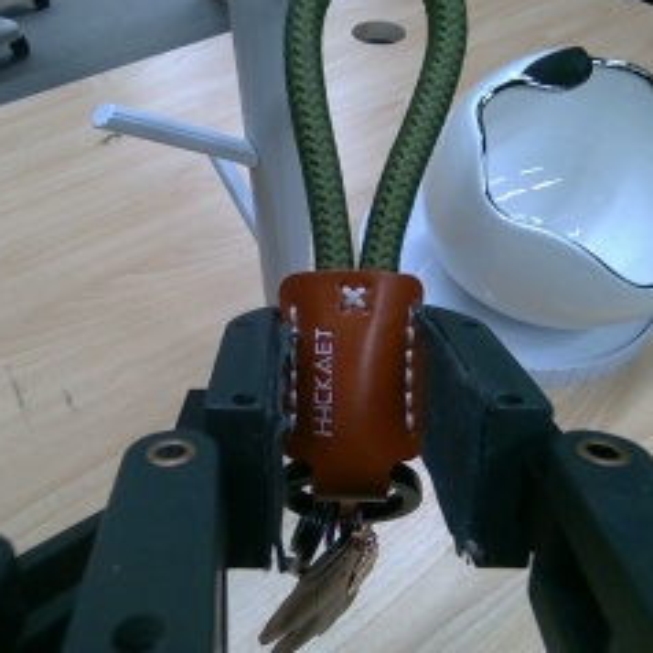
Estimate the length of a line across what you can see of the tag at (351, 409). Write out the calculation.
Real span ≈ 3.6 cm
Opposite edges: (351, 272), (351, 500)
Span in the image = 500 − 272 = 228 px
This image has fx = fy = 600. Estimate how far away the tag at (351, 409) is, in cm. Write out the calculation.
Distance from the camera = focal length × real span ÷ span in the image = 600 × 3.6 ÷ 228 = 9.5 cm
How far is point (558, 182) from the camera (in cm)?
31.6
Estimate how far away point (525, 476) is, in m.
0.08
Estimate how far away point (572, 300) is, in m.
0.25
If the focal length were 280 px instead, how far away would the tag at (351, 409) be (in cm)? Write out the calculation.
Distance from the camera = focal length × real span ÷ span in the image = 280 × 3.6 ÷ 228 = 4.4 cm
